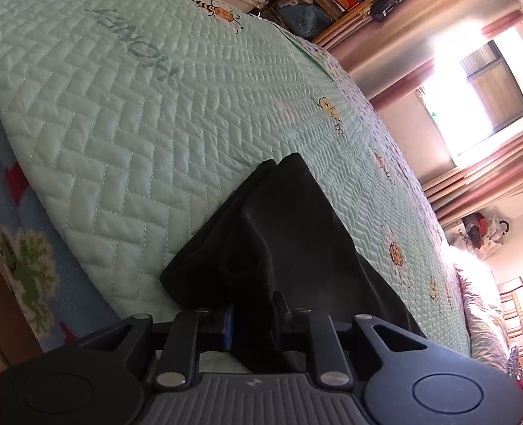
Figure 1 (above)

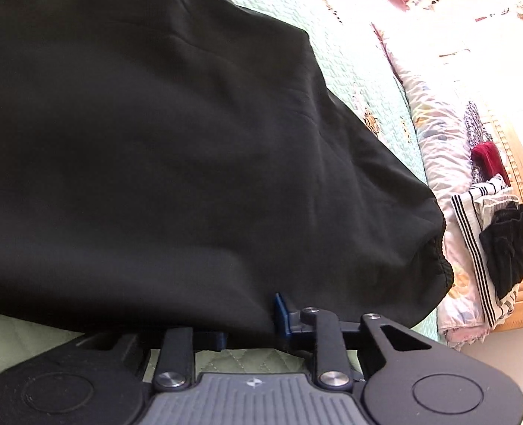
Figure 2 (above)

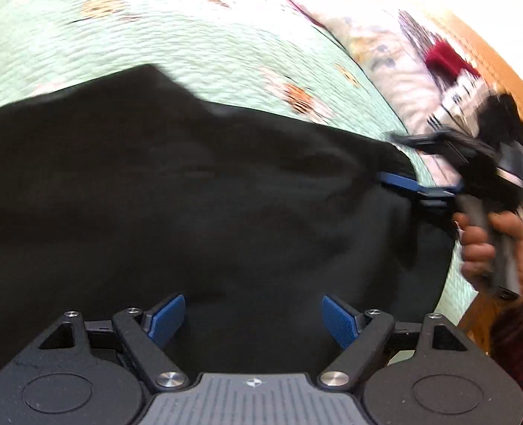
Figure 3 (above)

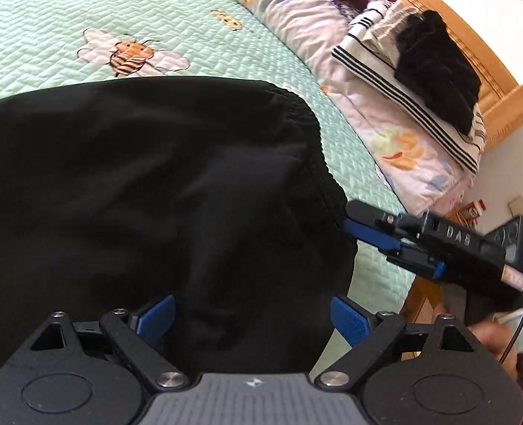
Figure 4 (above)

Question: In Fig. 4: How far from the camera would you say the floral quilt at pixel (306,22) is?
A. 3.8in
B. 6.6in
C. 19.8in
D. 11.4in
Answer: C. 19.8in

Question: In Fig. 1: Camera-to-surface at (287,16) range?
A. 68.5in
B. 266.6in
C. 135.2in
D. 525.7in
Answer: A. 68.5in

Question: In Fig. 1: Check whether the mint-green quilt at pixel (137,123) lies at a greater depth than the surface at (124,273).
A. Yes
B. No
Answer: A. Yes

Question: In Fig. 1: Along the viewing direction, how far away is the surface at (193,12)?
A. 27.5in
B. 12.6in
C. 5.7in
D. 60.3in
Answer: B. 12.6in

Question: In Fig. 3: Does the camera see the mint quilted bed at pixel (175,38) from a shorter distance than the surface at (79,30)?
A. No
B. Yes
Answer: A. No

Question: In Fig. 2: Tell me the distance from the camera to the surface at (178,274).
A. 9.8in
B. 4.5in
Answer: B. 4.5in

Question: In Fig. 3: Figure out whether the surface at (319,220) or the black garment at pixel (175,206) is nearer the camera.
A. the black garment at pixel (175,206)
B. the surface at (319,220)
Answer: A. the black garment at pixel (175,206)

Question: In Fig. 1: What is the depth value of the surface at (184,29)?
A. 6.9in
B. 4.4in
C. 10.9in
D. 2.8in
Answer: C. 10.9in

